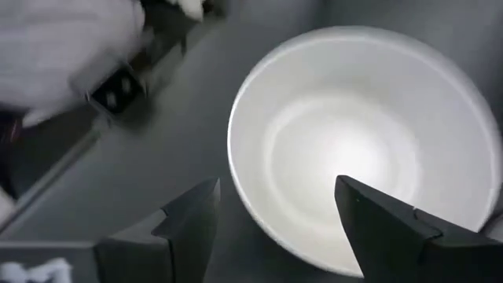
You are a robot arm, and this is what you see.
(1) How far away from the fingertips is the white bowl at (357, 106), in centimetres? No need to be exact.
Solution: 14cm
